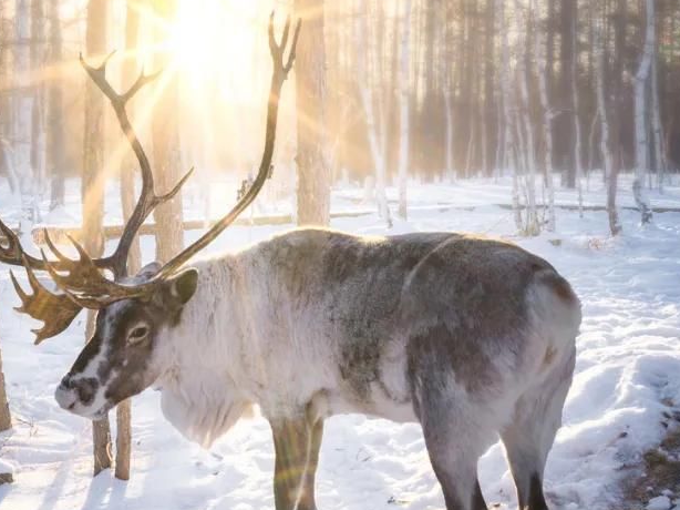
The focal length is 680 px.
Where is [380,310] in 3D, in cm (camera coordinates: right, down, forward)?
(18, 27, 334)

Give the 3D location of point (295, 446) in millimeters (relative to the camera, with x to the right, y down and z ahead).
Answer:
(-250, 1023, 3665)

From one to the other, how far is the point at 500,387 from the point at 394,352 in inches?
19.9

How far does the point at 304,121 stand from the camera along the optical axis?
19.9 feet

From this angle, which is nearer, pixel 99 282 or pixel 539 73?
pixel 99 282

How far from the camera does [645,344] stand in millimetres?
6446

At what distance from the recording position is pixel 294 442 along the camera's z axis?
3.66 m

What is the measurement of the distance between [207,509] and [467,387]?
2260 mm

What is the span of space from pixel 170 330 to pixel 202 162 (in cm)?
1696

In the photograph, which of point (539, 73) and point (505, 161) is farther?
point (505, 161)

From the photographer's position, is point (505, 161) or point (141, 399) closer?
point (141, 399)

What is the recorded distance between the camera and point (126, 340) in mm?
3621

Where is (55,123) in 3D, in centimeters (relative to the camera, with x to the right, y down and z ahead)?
(-1011, -467, 2321)

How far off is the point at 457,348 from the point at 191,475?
2.80 m

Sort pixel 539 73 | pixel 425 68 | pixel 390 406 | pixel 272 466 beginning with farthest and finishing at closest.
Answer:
pixel 425 68 → pixel 539 73 → pixel 272 466 → pixel 390 406

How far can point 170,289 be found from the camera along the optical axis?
3.67m

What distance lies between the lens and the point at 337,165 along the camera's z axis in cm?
3687

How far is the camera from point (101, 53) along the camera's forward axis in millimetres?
5560

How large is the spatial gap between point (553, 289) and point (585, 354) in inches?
140

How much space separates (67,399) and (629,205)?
64.6 ft

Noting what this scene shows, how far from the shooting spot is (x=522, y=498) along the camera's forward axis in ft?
10.3

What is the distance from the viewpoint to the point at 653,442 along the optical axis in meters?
4.58

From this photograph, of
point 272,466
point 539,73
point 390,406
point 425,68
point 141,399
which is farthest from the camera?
point 425,68
